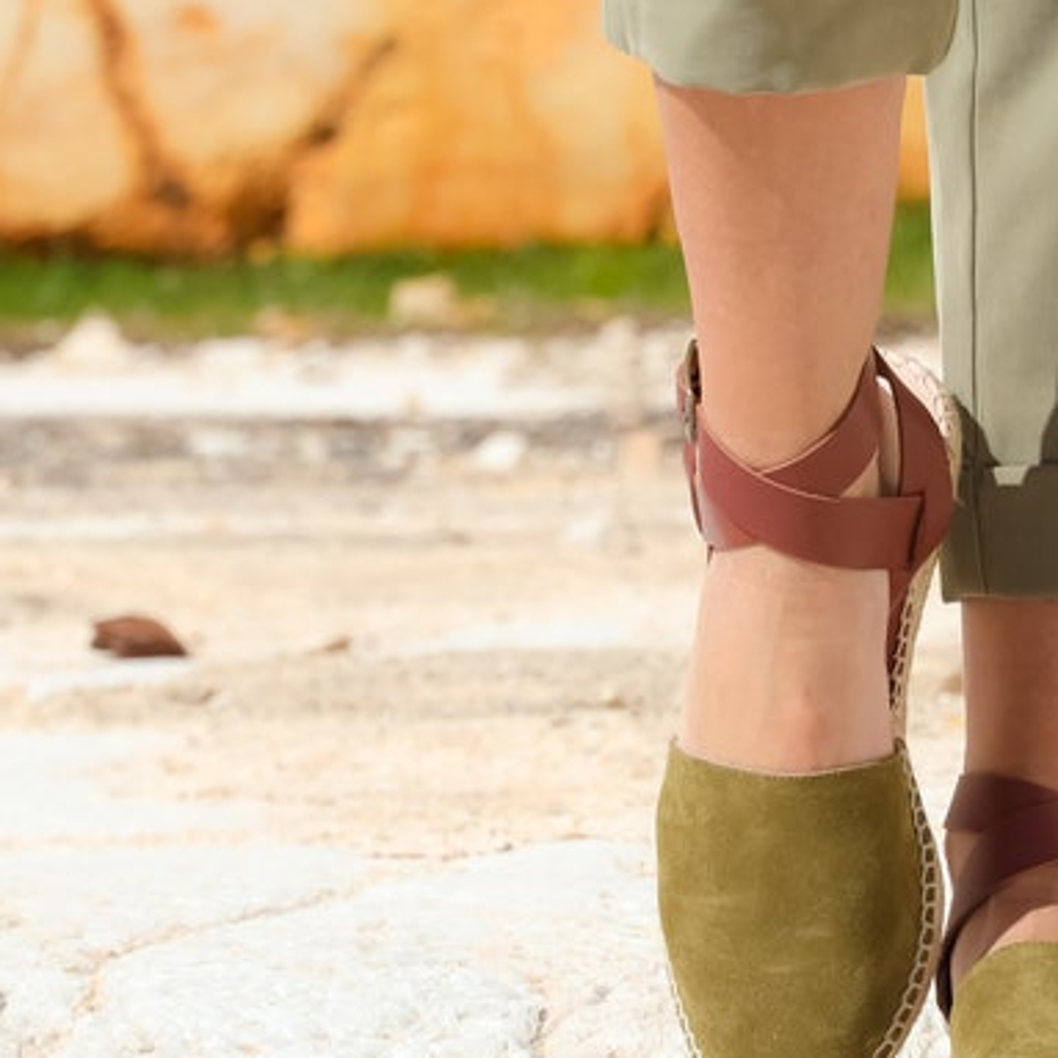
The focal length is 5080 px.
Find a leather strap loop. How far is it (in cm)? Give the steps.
Location: (821, 487)
Edges: (683, 459), (951, 506)
Size in pixels = sqrt((951 - 683)^2 + (506 - 459)^2) = 272 px
Real size: about 8.7 cm
Distance = focal length * real size / size in pixels = 5080 * 8.7 / 272 = 162.5 cm
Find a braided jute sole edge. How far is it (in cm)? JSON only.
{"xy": [926, 843], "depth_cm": 167.3}
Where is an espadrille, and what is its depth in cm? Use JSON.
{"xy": [830, 838], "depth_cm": 164.0}
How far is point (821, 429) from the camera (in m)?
1.62
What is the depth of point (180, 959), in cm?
186.0
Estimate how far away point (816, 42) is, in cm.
155.2
